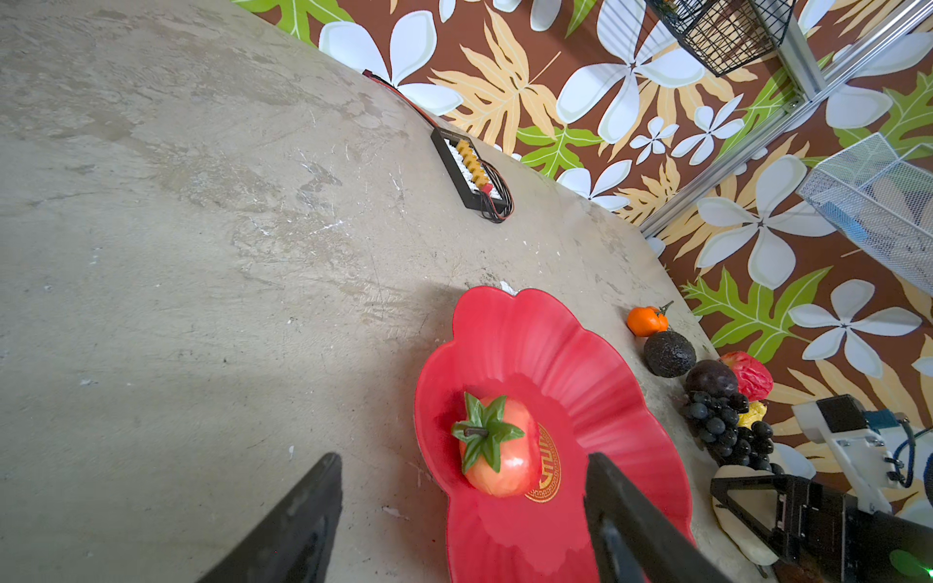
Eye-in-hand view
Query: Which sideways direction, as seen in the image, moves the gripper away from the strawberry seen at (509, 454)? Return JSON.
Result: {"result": "left"}
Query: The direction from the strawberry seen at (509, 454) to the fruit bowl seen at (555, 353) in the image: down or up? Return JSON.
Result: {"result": "up"}
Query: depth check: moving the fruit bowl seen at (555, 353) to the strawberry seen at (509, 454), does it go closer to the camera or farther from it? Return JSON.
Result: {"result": "closer"}
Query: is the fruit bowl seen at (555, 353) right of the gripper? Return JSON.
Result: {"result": true}
